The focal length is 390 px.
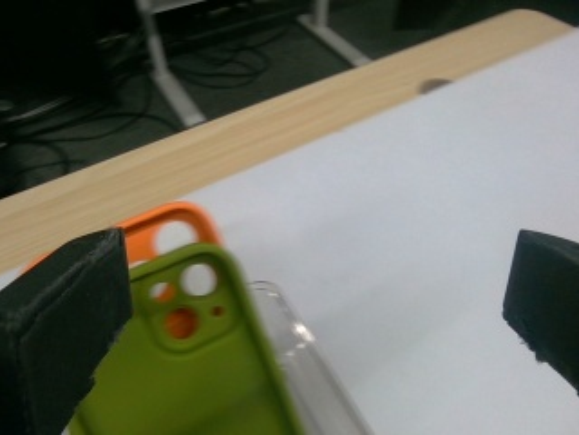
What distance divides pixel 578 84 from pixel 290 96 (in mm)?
291

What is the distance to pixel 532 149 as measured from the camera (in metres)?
0.340

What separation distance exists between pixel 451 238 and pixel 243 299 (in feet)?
0.612

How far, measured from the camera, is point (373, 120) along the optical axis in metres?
0.362

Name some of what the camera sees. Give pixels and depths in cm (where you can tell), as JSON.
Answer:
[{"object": "green phone case", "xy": [190, 381], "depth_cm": 15.3}, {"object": "orange phone case", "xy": [172, 225]}]

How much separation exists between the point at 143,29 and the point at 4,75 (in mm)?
496

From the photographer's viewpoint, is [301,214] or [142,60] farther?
[142,60]

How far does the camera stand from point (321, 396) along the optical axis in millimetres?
217

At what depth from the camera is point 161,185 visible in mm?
342

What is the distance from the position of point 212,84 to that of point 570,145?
1.419m

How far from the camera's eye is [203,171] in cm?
35.3

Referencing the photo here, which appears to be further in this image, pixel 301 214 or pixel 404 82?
pixel 404 82

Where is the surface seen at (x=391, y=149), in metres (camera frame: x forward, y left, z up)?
(0.339, -0.088, 0.058)

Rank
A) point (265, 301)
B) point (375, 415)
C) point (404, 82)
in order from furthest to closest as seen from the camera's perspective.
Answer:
point (404, 82) → point (265, 301) → point (375, 415)

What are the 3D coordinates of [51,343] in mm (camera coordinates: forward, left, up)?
(59, 37, -19)

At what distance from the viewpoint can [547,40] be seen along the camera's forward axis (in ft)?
1.608

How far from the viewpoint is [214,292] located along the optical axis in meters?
0.157

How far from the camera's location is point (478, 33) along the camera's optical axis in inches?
19.81
